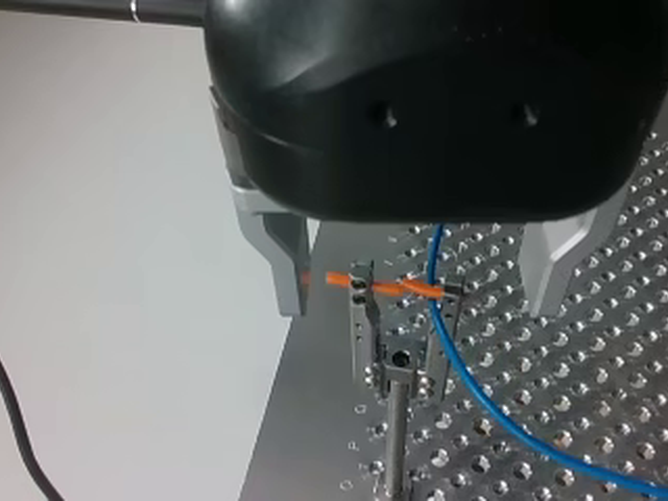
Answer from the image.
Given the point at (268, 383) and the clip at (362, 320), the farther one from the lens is the point at (268, 383).
